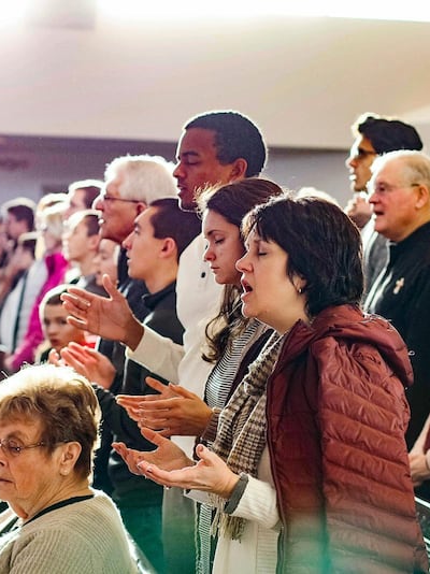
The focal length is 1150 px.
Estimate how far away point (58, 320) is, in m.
4.223
